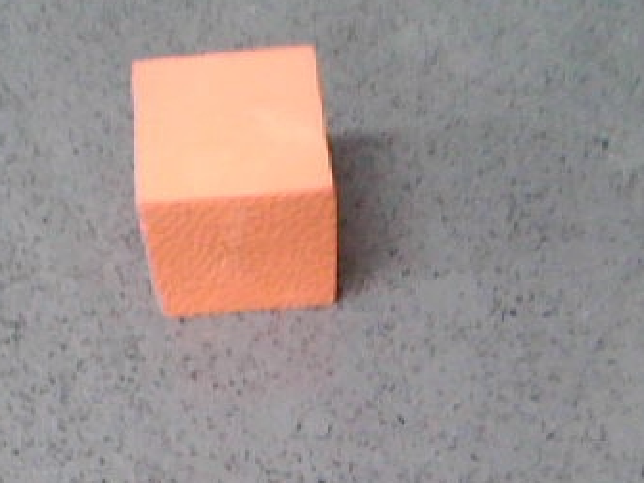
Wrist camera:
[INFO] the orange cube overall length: 8 cm
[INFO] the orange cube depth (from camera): 27 cm
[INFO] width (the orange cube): 6 cm
